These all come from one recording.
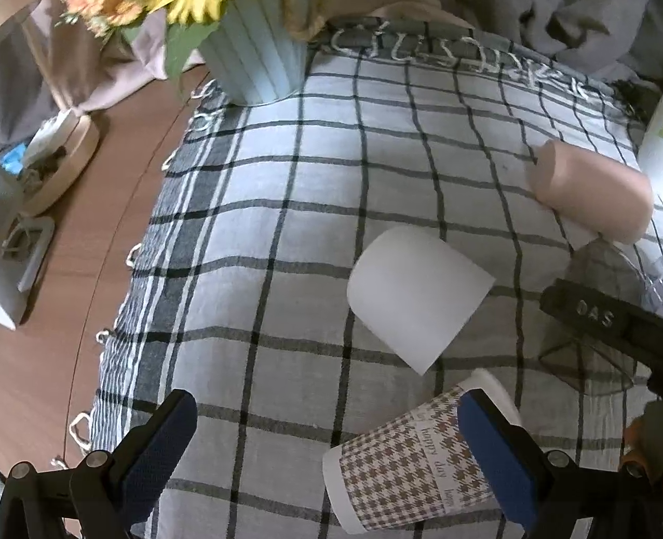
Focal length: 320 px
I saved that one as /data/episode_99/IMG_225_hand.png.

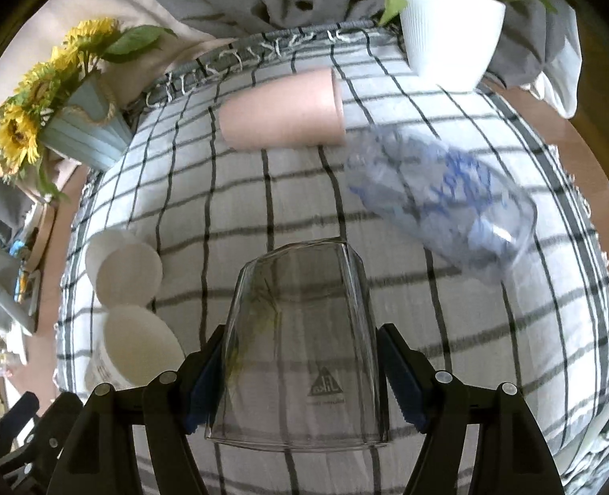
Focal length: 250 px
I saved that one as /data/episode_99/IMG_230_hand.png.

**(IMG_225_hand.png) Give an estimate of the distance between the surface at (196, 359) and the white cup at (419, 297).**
Just about 152 mm.

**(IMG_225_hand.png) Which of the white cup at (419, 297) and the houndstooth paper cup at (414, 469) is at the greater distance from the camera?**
The white cup sits farther back.

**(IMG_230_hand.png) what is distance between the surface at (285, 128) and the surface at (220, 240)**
110 mm

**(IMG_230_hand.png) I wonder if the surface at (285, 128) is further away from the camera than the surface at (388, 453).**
Yes.

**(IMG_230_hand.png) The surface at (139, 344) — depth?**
Estimated at 134 mm.

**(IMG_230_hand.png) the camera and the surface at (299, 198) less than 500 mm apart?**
Yes.

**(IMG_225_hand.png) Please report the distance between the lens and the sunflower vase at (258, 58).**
257 mm from the camera.

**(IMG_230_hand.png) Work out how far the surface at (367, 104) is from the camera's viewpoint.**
The depth is 238 mm.

